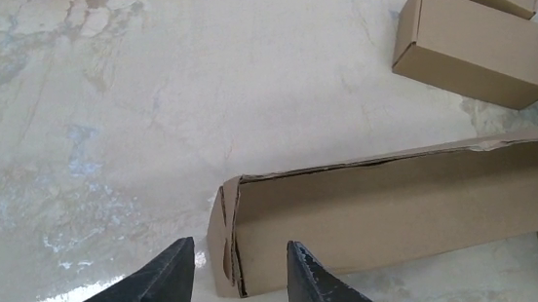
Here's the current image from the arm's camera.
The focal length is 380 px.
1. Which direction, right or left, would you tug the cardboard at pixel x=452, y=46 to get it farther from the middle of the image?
right
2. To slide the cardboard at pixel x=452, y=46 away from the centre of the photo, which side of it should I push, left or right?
left
